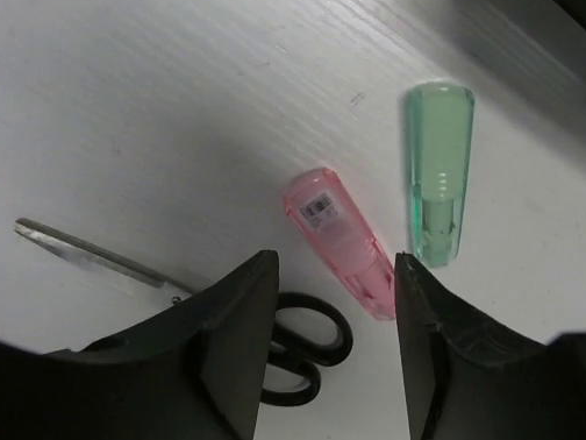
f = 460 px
[request] What is the true length of the green-capped highlighter near (441, 107), not its size in pixels? I need it in mm. A rough figure will do. Number only.
[reply] 84
[request] What's nearer the camera in this picture, the black-handled scissors near (295, 354) or the pink-capped highlighter near (319, 203)?
[reply] pink-capped highlighter
[request] How wide must the gripper open to fit around the pink-capped highlighter near (319, 203)? I need it in mm. A rough figure will do. Number only.
[reply] 24
[request] Planning a pinch grasp on the green-capped highlighter near (441, 107): how wide is it? I need it in mm. A rough figure will do. Number only.
[reply] 25
